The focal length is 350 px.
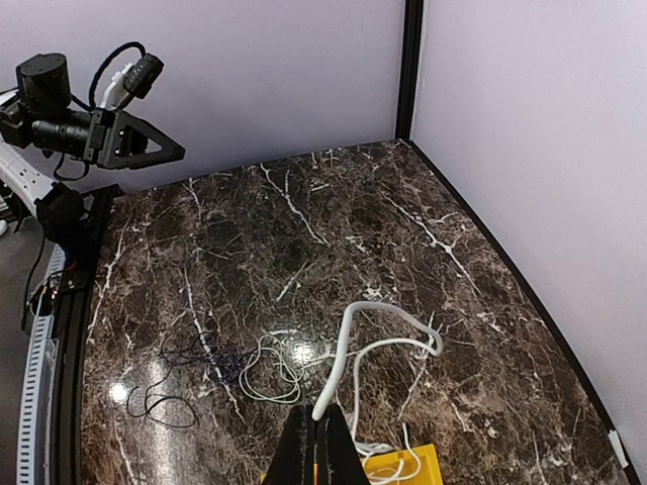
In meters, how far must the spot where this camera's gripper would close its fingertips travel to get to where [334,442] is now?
0.023

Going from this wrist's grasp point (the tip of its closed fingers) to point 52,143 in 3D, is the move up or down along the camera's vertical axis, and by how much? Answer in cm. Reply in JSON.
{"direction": "up", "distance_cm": 17.4}

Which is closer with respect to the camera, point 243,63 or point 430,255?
point 430,255

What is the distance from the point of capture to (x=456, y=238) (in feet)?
1.884

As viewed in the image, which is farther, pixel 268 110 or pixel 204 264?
pixel 268 110

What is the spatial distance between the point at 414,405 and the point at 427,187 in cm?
43.8

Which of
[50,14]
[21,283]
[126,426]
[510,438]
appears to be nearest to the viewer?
[510,438]

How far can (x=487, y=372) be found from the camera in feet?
1.334

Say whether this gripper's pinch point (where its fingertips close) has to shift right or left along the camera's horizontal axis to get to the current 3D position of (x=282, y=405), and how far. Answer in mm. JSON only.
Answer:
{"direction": "left", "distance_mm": 39}

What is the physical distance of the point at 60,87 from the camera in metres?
0.292

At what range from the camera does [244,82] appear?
0.661m

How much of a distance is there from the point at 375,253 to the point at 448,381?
0.781ft

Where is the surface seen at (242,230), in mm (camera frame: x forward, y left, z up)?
(606, 127, 22)

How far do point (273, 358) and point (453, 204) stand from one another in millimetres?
441

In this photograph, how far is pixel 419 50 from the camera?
0.676m

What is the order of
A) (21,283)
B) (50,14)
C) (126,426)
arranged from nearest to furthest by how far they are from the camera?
(126,426)
(50,14)
(21,283)

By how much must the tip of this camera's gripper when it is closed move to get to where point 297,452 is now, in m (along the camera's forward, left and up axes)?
(-0.025, 0.004, 0.005)

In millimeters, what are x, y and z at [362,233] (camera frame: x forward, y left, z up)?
(590, -83, 16)

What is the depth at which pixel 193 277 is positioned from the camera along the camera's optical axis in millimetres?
537

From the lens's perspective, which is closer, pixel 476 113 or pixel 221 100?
pixel 476 113

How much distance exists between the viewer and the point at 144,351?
446mm

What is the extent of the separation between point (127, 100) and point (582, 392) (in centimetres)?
72.3

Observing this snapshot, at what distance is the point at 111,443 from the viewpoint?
13.75 inches

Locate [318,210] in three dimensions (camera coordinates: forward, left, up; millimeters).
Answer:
(635, -9, 60)

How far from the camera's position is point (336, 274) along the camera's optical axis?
533 millimetres

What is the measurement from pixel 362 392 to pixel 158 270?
0.384 metres

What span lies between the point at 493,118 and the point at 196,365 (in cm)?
61.2
